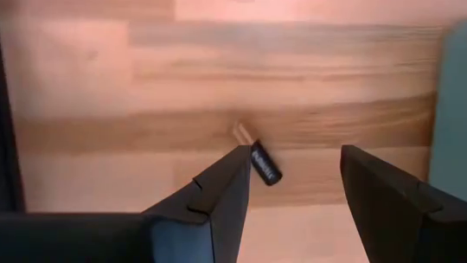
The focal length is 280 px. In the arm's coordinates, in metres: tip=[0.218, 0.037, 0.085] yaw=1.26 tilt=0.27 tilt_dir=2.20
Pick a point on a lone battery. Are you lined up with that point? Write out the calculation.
Lone battery: at (260, 160)
Where the gripper would land: (262, 123)
Gap right in the image ≈ -0.002 m
Gap up in the image ≈ -0.023 m
Image right, in the arm's axes = (cos(yaw), sin(yaw)) = (cos(1.26), sin(1.26)) = (0.306, 0.952)
Image up, in the arm's axes = (-sin(yaw), cos(yaw)) = (-0.952, 0.306)
Move = gap right · image right + gap up · image up = -0.002 · (0.306, 0.952) + (-0.023) · (-0.952, 0.306) = (0.021, -0.009) m
Goal = tip + move = (0.218, 0.037) + (0.021, -0.009) = (0.239, 0.028) m
Length of the move = √(0.021² + (-0.009)²) = 0.023 m
Lined up (within 0.02 m)? 0.023 ≥ 0.02, so no
